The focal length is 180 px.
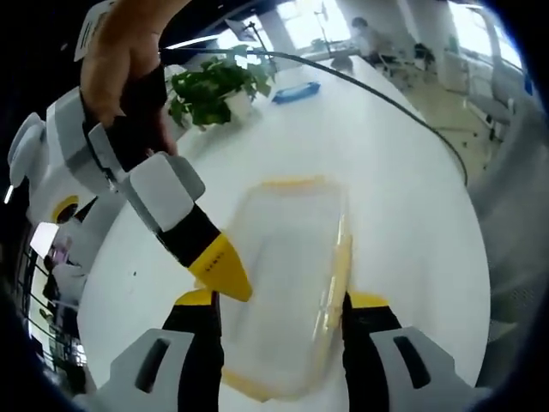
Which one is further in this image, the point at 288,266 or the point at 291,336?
the point at 288,266

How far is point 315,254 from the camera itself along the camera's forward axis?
19.1cm

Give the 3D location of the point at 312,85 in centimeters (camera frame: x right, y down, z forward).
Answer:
(11.8, -43.6, 54.1)

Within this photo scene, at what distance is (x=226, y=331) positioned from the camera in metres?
0.163

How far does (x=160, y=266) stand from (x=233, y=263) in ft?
0.951

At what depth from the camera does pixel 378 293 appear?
0.450 ft

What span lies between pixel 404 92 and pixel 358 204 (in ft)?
10.516

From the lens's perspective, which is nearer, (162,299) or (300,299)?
(300,299)

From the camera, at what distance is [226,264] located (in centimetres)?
7.8

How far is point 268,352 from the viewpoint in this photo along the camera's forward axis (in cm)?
13.6

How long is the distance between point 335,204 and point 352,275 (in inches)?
3.68

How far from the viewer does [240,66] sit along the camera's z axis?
455mm

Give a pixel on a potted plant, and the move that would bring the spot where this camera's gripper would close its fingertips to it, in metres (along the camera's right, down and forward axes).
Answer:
(210, 86), offset (-0.200, -0.404, 0.295)

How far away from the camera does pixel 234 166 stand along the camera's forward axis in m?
0.391

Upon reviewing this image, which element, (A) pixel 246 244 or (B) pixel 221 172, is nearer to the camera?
(A) pixel 246 244

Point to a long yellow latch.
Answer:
(336, 266)

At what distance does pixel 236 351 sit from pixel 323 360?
9.1 cm

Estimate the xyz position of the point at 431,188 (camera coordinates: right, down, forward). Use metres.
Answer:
(0.196, -0.024, 0.175)

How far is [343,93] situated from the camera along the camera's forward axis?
47.2cm
